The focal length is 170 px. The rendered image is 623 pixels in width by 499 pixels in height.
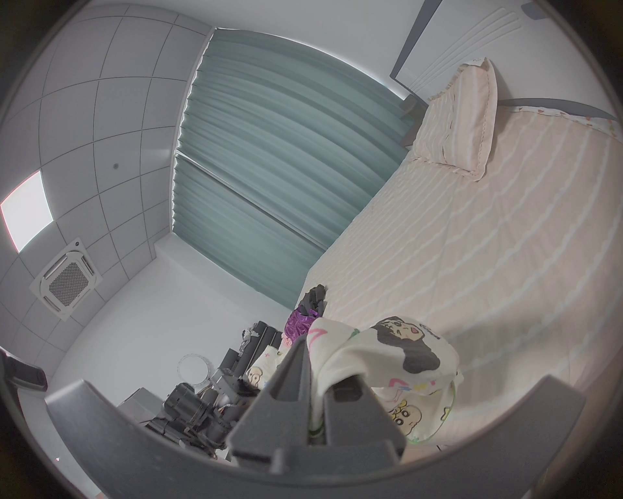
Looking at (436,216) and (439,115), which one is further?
(439,115)

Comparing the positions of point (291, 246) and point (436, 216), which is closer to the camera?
point (436, 216)

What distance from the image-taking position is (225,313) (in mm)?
2671

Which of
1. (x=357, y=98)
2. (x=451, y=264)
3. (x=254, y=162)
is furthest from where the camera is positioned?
(x=254, y=162)

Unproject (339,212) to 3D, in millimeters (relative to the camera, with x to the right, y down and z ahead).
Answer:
(311, -408, 1780)

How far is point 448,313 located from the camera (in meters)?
0.28

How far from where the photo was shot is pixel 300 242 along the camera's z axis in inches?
83.27

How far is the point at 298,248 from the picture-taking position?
2184 millimetres

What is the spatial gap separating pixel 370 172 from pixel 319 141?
57.2cm

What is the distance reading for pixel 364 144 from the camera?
4.432 ft

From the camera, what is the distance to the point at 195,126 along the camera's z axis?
5.043ft

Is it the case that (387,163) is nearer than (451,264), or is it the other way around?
(451,264)

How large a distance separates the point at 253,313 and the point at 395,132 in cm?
311.5

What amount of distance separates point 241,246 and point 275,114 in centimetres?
180.4

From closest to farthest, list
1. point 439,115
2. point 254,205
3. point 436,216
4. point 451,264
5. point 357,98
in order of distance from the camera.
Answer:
point 451,264
point 436,216
point 439,115
point 357,98
point 254,205

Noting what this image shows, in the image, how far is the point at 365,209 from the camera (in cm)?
136.4

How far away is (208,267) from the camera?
106.92 inches

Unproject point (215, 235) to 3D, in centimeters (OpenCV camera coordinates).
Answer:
(-151.6, -23.2, 243.7)

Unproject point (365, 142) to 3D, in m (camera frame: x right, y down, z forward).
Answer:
(0.500, -0.985, 1.343)

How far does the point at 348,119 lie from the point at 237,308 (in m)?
3.03

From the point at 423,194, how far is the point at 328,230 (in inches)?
52.77

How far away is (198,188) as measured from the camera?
6.635 feet

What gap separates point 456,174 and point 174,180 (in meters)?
3.20
